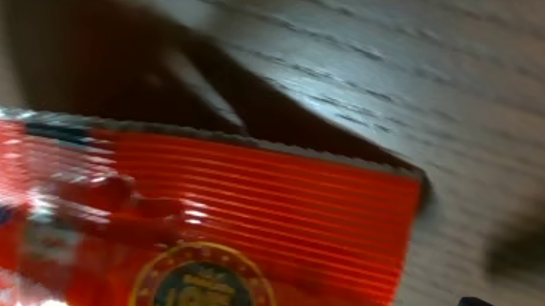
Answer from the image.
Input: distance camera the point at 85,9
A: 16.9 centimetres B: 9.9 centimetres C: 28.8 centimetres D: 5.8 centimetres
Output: B
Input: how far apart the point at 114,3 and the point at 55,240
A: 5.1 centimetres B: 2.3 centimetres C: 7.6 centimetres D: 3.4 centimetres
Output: A
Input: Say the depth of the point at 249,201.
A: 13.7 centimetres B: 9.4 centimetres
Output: B
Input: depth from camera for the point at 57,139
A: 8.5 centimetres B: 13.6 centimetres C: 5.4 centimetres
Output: A
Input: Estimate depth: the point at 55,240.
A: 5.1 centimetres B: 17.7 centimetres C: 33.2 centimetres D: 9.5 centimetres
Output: D
